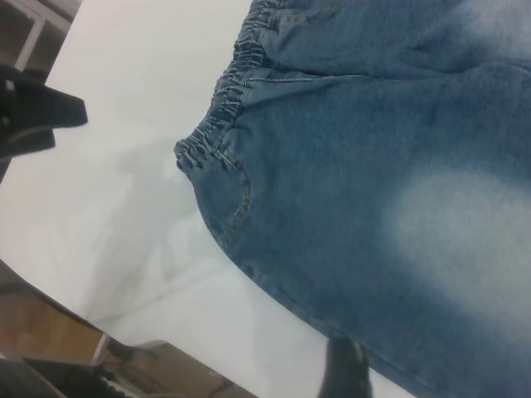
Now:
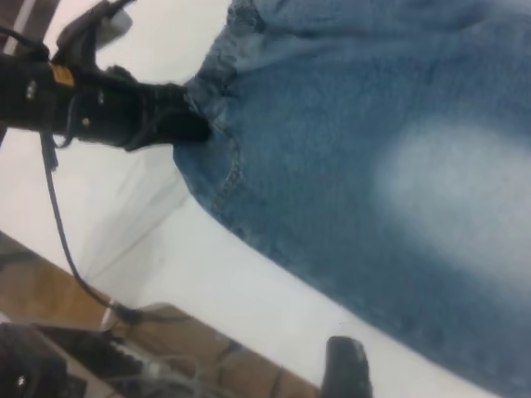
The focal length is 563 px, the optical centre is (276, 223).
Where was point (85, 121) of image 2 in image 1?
moved
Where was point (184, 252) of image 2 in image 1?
[184, 289]
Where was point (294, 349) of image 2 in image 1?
[294, 389]
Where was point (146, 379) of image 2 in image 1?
out of view
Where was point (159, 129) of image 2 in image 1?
moved
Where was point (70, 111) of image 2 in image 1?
moved
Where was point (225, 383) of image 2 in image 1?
out of view
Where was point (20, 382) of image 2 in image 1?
out of view
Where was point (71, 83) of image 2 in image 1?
moved
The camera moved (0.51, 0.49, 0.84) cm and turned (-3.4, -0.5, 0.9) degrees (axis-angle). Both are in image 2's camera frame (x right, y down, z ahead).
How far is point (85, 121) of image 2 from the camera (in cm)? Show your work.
Match in image 1: it moved, so can't triangulate
Depth ≈ 43.7 cm
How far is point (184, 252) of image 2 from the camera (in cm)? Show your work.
Match in image 1: (184, 289)
Lens distortion: small
With the camera's turn undone = (184, 289) rotated by (3.4, 0.5, -0.9) degrees = (190, 257)
Disparity in x = 190 − 184 = 6 px, too small to triangulate
Depth ≈ 55.4 cm
